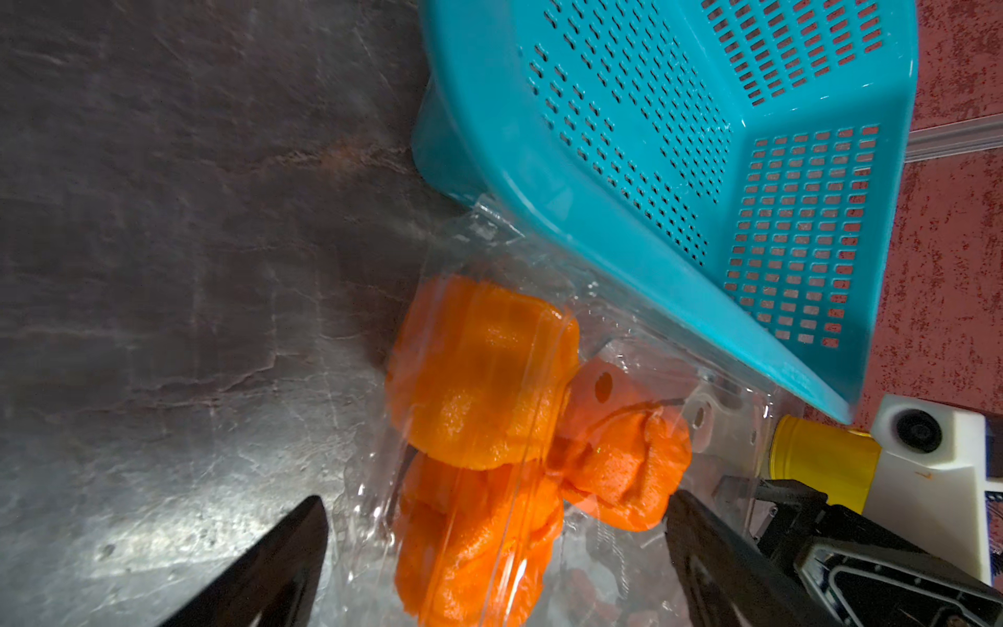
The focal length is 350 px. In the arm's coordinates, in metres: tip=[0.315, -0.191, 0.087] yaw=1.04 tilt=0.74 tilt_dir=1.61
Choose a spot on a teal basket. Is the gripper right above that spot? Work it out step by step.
Teal basket: at (687, 136)
Spot straight below the gripper: (459, 476)
Error right in the image ≈ 0.234 m
Error up in the image ≈ 0.158 m
Image right, in the arm's axes = (cos(yaw), sin(yaw)) = (cos(1.04), sin(1.04)) = (0.506, 0.862)
Image up, in the arm's axes = (-sin(yaw), cos(yaw)) = (-0.862, 0.506)
Move = error right · image right + error up · image up = 0.234 · (0.506, 0.862) + 0.158 · (-0.862, 0.506) = (-0.018, 0.282) m
New position = tip + move = (0.315, -0.191) + (-0.018, 0.282) = (0.297, 0.091) m
Distance to move = √((-0.018)² + 0.282²) = 0.283 m
Lined up (within 0.02 m)? 0.283 ≥ 0.02, so no
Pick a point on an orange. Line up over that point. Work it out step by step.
Orange: at (486, 349)
Spot straight below the gripper: (459, 476)
Error right in the image ≈ 0.011 m
Error up in the image ≈ 0.037 m
Image right, in the arm's axes = (cos(yaw), sin(yaw)) = (cos(1.04), sin(1.04)) = (0.506, 0.862)
Image up, in the arm's axes = (-sin(yaw), cos(yaw)) = (-0.862, 0.506)
Move = error right · image right + error up · image up = 0.011 · (0.506, 0.862) + 0.037 · (-0.862, 0.506) = (-0.026, 0.028) m
New position = tip + move = (0.315, -0.191) + (-0.026, 0.028) = (0.289, -0.163) m
Distance to move = √((-0.026)² + 0.028²) = 0.038 m
Lined up before moving (within 0.02 m)? 0.038 ≥ 0.02, so no
